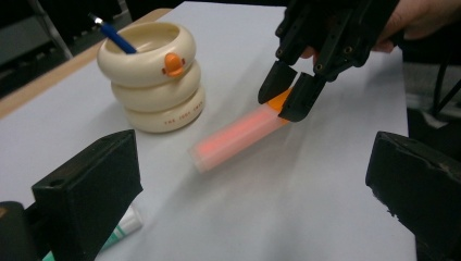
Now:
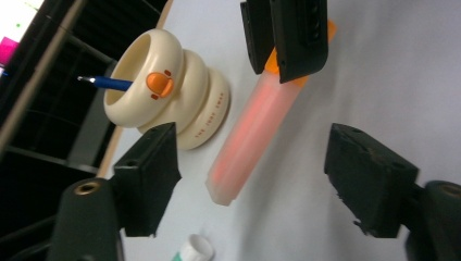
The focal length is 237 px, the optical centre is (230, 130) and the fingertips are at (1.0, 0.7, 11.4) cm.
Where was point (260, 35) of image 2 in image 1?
[277, 83]
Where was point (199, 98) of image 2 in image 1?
[187, 95]
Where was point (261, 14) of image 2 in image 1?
[286, 73]
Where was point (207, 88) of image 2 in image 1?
[194, 92]
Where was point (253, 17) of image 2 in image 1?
[280, 72]
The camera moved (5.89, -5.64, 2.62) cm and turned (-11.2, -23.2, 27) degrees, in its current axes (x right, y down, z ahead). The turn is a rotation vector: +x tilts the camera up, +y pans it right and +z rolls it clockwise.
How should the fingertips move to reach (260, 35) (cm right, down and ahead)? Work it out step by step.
Same point in image 1: (277, 83)
Lens distortion: small
Corrected for the turn = (277, 83) rotated by (11.2, 23.2, -27) degrees = (348, -26)
Shift in x = 348 - 260 = 88 px
Pixels from centre = 348 - 230 = 118 px
Depth = (focal length · move right - pixels from centre · move ahead) / shift = (237 · 5.89 - 118 · 2.62) / 88 = (1395.93 - 309.16) / 88 = 1086.77 / 88 = 12.3 cm
Right of the camera = (x - centre x) · depth / focal length = (260 - 230) · 12.3 / 237 = 1.6 cm
Down from the camera = (y - centre y) · depth / focal length = (35 - 130) · 12.3 / 237 = -4.9 cm
Offset = (right, down, depth) - fingertips = (1.6, -4.9, 12.3) - (1.0, 0.7, 11.4) = (0.6, -5.6, 0.9) cm
Between the fingers? no
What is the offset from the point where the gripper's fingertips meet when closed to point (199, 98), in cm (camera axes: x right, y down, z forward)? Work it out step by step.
Same point in image 1: (187, 95)
Lens distortion: small
Corrected for the turn = (187, 95) rotated by (11.2, 23.2, -27) degrees = (258, 49)
Shift in x = 258 - 199 = 59 px
Pixels from centre = 258 - 230 = 28 px
Depth = (focal length · move right - pixels from centre · move ahead) / shift = (237 · 5.89 - 28 · 2.62) / 59 = (1395.93 - 73.36) / 59 = 1322.57 / 59 = 22.4 cm
Right of the camera = (x - centre x) · depth / focal length = (199 - 230) · 22.4 / 237 = -2.9 cm
Down from the camera = (y - centre y) · depth / focal length = (98 - 130) · 22.4 / 237 = -3.0 cm
Offset = (right, down, depth) - fingertips = (-2.9, -3.0, 22.4) - (1.0, 0.7, 11.4) = (-3.9, -3.7, 11.0) cm
Between the fingers? no
